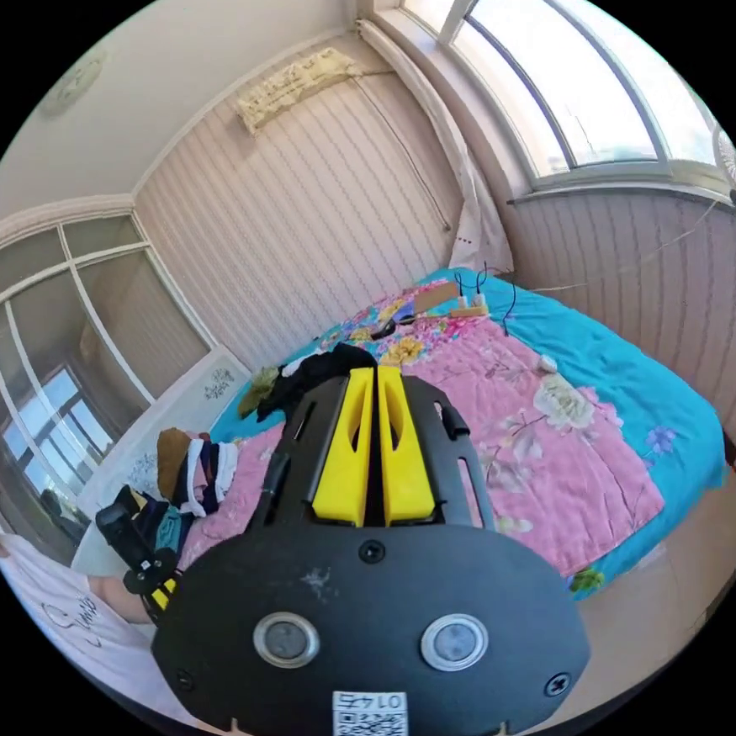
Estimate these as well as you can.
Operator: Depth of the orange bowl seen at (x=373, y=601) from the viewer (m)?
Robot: I don't see an orange bowl.
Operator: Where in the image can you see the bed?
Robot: (x=558, y=425)
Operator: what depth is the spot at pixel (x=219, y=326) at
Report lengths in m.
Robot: The z-distance from the camera to the spot at pixel (x=219, y=326) is 2.01 meters.
